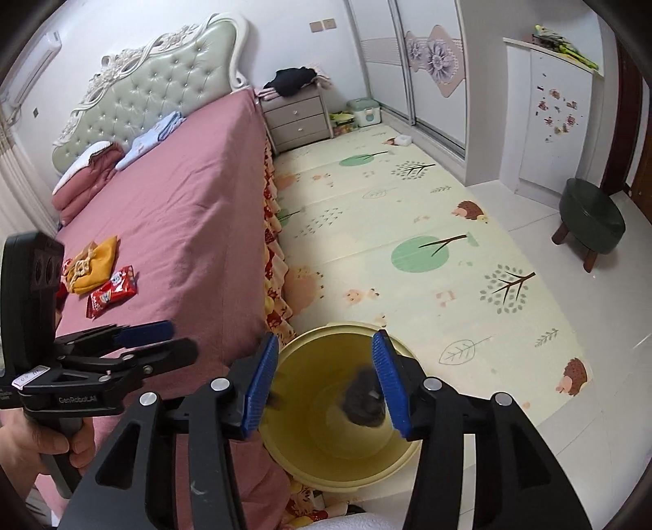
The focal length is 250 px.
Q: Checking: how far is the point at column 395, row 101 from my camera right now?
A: 51.5 in
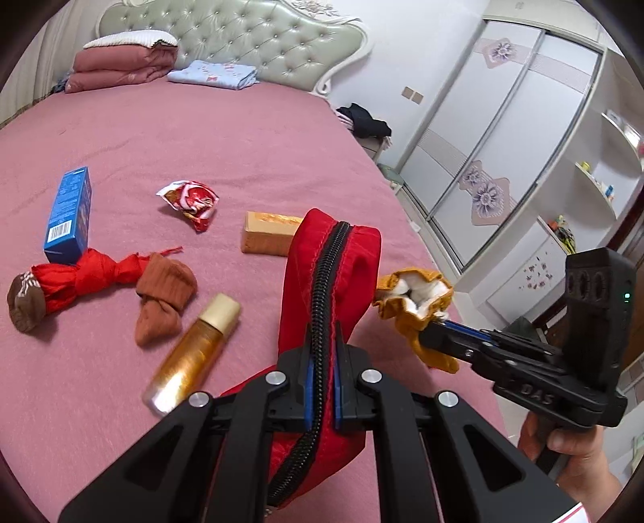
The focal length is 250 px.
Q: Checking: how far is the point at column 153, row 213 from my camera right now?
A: 10.5 in
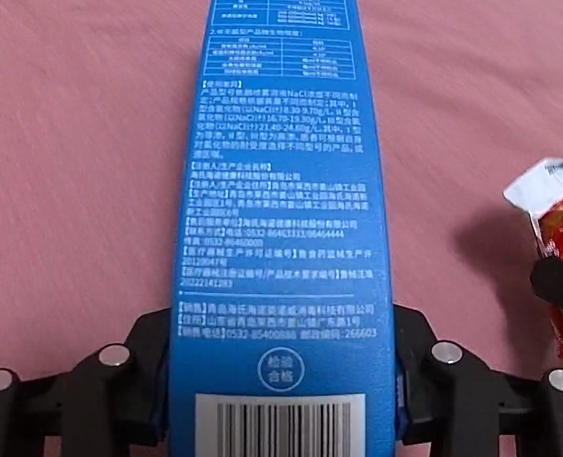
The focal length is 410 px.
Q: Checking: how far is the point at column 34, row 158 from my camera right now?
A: 4.8 in
